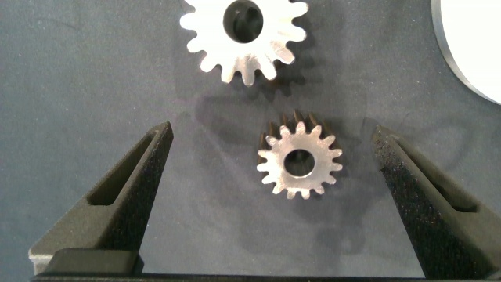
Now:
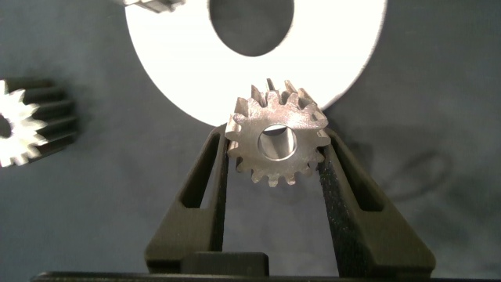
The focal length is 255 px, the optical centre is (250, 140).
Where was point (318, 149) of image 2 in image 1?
on the gripper
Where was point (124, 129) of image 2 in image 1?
[348, 78]
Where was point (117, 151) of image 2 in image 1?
[324, 103]
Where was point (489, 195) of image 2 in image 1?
out of view
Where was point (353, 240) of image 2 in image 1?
on the gripper
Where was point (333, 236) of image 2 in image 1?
on the gripper
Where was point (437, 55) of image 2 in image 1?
out of view
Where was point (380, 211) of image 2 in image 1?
on the gripper
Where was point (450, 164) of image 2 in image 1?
out of view
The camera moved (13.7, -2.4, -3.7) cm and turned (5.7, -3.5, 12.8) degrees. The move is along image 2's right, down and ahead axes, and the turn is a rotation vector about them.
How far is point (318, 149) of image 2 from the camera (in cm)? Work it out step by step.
Same point in image 1: it moves with the camera, so can't triangulate
Depth ≈ 10.7 cm
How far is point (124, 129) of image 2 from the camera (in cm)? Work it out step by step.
Same point in image 1: (348, 78)
Lens distortion: small
Without the rotation = (348, 78) rotated by (-5.7, 3.5, -12.8) degrees = (350, 81)
Shift in x = 350 − 124 = 226 px
Pixels from centre = 350 − 250 = 100 px
Depth = (focal length × move right − pixels from centre × move ahead) ÷ shift = (255 × 13.7 − 100 × (-3.7)) ÷ 226 = (3493.5 − (-370)) ÷ 226 = 3863.5 ÷ 226 = 17.1 cm
